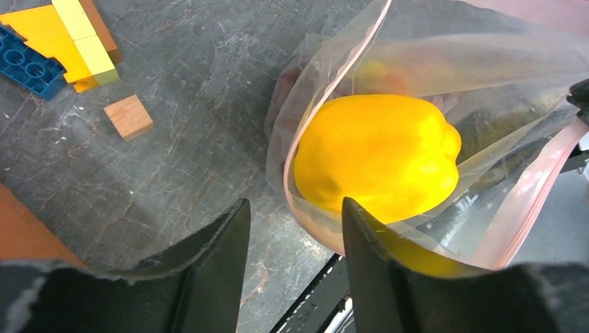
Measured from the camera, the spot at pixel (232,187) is 0.33 metres away.
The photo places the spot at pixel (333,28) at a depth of 0.39 metres.
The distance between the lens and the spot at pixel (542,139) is 0.12 metres.
